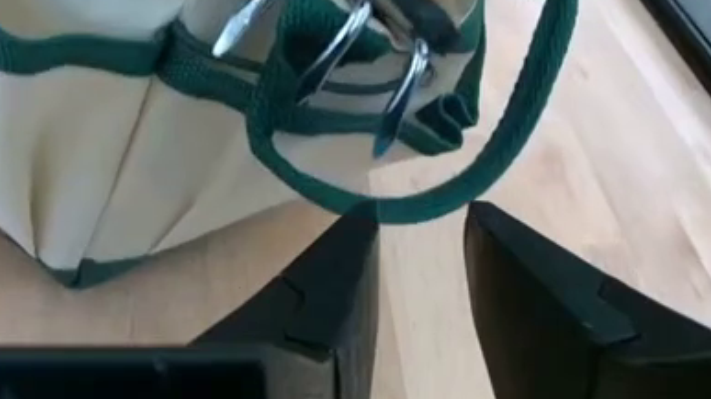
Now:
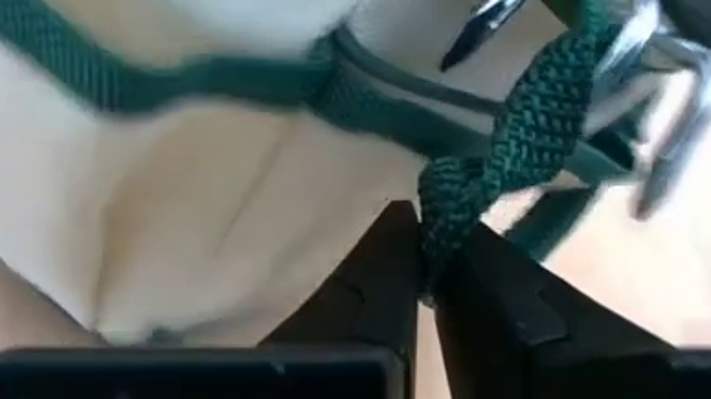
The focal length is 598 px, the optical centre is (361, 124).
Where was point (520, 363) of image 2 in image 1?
on the gripper
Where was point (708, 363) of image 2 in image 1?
on the gripper
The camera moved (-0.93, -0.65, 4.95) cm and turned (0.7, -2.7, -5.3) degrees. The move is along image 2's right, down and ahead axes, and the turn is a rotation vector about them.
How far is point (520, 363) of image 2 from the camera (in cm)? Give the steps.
Match in image 1: it moves with the camera, so can't triangulate
Depth ≈ 5.9 cm
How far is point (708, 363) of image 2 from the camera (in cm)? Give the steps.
Match in image 1: it moves with the camera, so can't triangulate
Depth ≈ 3.5 cm
